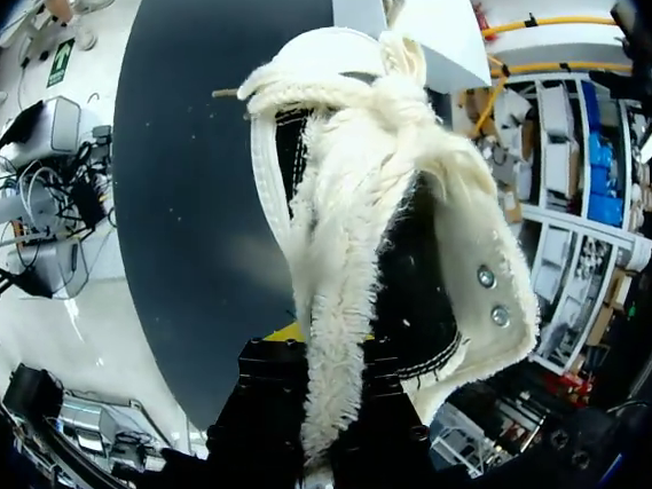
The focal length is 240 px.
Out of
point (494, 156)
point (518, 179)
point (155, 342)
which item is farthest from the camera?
point (518, 179)

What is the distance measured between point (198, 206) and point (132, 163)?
0.421ft

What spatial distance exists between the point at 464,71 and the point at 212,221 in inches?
20.07

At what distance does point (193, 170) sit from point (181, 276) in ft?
0.542

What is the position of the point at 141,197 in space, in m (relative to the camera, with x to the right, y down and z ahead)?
(-0.268, -0.064, 0.272)

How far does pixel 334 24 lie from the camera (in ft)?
0.997

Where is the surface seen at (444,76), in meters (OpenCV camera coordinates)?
(0.235, -0.322, 0.345)

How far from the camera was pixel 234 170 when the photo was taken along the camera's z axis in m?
0.325

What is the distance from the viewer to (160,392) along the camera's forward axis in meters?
1.072

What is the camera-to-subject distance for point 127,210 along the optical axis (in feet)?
0.873

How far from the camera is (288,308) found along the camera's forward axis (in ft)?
1.406

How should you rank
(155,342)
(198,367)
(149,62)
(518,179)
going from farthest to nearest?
(518,179)
(198,367)
(155,342)
(149,62)

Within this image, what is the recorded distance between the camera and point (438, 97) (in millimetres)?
451

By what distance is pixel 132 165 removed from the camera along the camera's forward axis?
0.829 ft

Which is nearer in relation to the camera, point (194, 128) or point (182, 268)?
point (194, 128)

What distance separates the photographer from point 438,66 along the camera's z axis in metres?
0.309

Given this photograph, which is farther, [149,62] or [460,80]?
[460,80]

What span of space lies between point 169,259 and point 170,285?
0.045 metres

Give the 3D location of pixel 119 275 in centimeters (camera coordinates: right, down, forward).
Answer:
(-91.1, 15.7, 77.9)

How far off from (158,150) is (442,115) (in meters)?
0.588

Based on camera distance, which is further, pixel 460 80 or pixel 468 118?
pixel 468 118

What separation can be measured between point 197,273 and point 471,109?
7.097 ft

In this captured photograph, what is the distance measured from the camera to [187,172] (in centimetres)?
29.5
